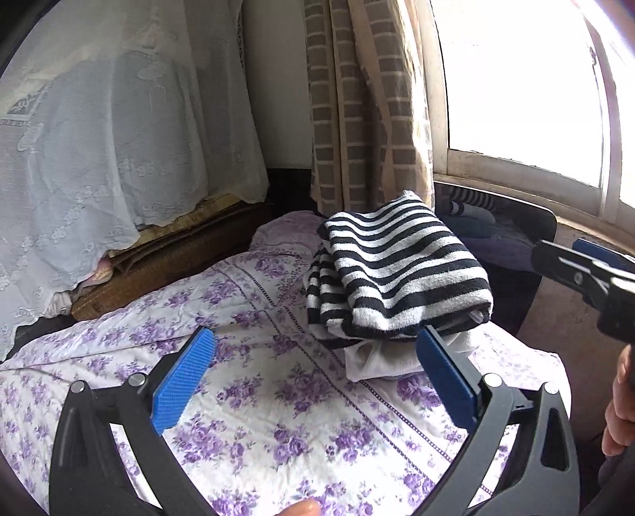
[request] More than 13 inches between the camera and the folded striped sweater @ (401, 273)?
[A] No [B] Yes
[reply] [A]
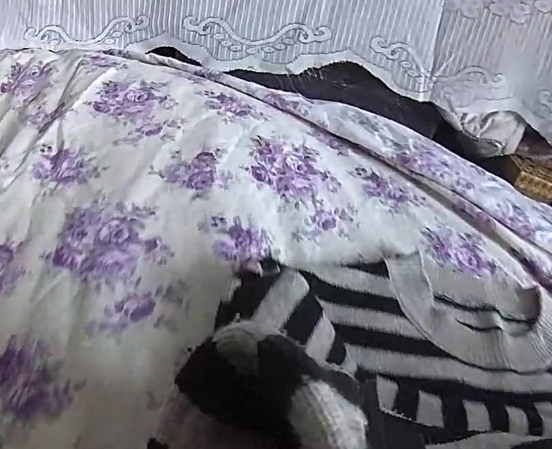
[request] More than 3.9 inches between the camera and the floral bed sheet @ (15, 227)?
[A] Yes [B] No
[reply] [A]
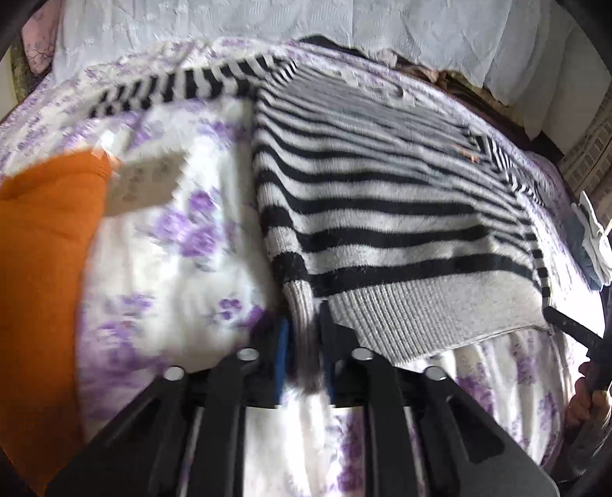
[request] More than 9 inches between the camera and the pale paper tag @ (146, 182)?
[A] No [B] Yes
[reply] [A]
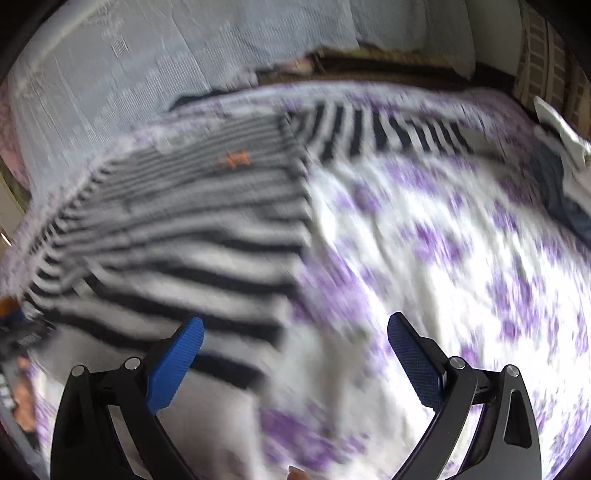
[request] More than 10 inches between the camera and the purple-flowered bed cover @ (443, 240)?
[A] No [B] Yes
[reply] [A]
